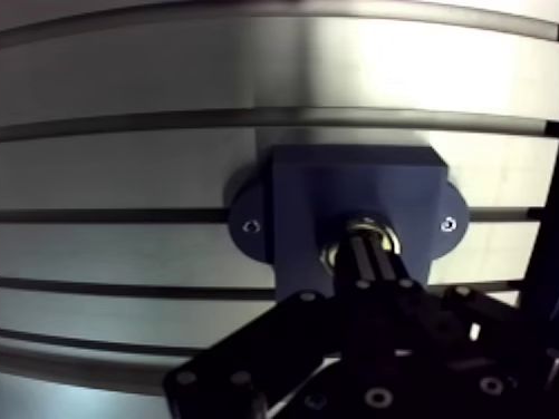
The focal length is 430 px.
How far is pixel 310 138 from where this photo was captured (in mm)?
191

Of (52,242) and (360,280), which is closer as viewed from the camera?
(360,280)

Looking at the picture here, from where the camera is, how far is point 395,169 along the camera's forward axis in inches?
6.82

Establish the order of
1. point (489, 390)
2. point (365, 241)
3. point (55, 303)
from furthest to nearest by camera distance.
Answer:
point (55, 303) → point (365, 241) → point (489, 390)

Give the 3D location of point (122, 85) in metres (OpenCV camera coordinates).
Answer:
(-0.072, -0.057, 0.180)

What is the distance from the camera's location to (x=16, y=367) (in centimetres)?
26.9

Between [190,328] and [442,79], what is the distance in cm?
19.6

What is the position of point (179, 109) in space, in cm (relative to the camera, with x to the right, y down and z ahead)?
(-4.5, -4.5, 18.6)

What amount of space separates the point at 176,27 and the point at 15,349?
0.265m

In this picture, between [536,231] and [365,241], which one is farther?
[536,231]

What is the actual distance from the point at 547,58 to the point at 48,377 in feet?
1.223

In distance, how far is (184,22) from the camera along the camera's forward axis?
16.8 cm

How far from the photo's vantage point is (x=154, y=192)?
20.6 centimetres

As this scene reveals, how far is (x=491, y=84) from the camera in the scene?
176 millimetres

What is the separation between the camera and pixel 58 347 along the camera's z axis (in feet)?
0.873

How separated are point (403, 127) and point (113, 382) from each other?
24.8 cm

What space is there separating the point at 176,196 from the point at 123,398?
6.45 inches

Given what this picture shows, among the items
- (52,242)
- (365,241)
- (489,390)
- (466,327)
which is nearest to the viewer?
(489,390)

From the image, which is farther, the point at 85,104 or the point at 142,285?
the point at 142,285

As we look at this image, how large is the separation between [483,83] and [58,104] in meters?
0.202

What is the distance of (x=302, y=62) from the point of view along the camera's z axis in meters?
0.176

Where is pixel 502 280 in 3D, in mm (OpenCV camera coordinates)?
(137, 43, 235)

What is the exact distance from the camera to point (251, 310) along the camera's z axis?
240 millimetres
